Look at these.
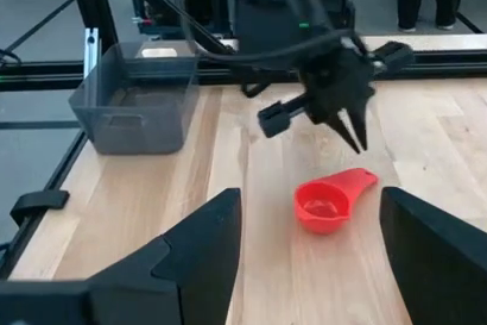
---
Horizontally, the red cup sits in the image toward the right.
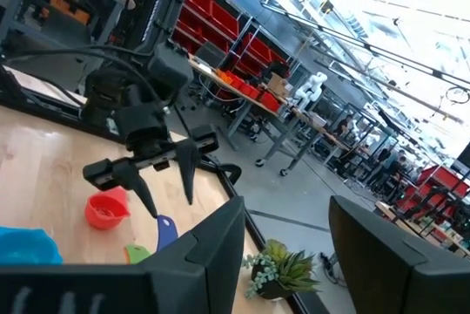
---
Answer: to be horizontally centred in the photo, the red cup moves right.
